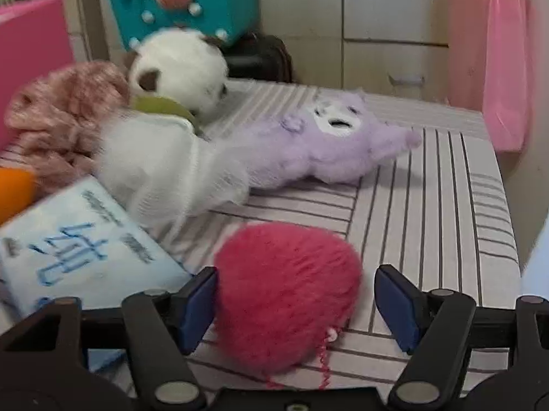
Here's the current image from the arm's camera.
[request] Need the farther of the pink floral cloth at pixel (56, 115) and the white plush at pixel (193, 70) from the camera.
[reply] The white plush.
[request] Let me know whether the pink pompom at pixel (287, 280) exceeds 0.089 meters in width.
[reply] No.
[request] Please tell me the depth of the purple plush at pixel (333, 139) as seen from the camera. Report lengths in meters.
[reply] 0.230 meters.
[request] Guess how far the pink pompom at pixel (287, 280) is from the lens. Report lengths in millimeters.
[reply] 126 millimeters.
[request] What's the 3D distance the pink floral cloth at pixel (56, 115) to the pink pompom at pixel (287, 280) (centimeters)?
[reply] 19.6 centimeters.
